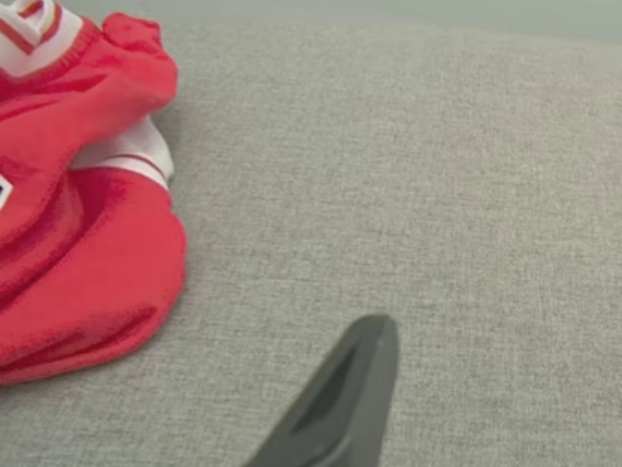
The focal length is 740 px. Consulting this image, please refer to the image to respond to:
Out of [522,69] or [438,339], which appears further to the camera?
[522,69]

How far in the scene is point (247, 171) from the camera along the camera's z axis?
307 millimetres

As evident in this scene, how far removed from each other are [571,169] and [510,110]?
2.31 inches

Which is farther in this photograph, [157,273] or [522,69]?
[522,69]

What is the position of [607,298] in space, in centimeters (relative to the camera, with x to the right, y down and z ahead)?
(9.9, 2.1, 23.3)

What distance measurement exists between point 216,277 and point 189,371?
4.0 centimetres

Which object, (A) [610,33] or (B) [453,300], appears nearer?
(B) [453,300]

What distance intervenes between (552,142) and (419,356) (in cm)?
14.6

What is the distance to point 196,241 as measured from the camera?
27.1cm

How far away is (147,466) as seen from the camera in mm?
202

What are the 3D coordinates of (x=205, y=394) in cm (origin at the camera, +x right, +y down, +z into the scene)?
(-2.8, 4.5, 21.8)

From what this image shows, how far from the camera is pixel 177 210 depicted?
28.7 centimetres

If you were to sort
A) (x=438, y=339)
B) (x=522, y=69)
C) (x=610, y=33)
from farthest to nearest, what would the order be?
(x=610, y=33) > (x=522, y=69) > (x=438, y=339)

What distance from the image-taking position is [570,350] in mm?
216

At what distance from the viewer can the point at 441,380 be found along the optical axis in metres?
0.212

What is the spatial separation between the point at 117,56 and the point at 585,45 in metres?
0.277

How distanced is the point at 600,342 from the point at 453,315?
48 millimetres

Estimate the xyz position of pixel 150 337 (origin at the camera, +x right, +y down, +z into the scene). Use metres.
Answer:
(-0.046, 0.031, 0.236)

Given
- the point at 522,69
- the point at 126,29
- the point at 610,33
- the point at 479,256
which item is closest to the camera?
the point at 479,256

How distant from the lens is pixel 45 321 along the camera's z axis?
218 millimetres

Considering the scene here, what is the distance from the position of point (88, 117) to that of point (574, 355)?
0.167m

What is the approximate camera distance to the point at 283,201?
11.31 inches

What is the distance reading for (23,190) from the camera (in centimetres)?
23.3
